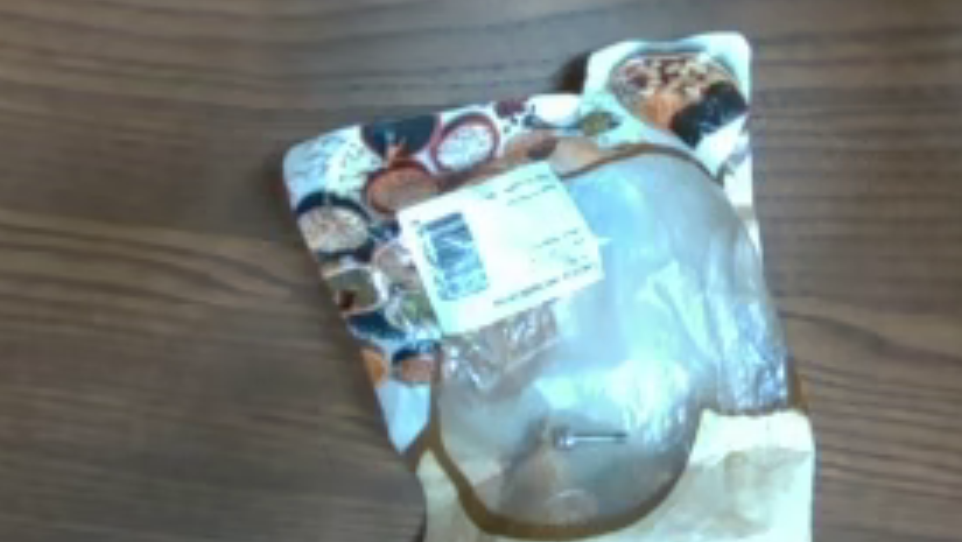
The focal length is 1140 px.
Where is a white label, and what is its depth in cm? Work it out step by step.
Position in the image: (505, 246)
Edge pixels: (425, 275), (578, 216)
Apparent size = √((578 - 425)² + (275 - 216)²) = 164 px
Real size ≈ 4.7 cm
Depth = focal length · real size / apparent size = 1140 · 4.7 / 164 = 32.7 cm
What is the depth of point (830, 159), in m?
0.370
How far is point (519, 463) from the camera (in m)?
0.358
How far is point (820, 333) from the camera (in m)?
0.373
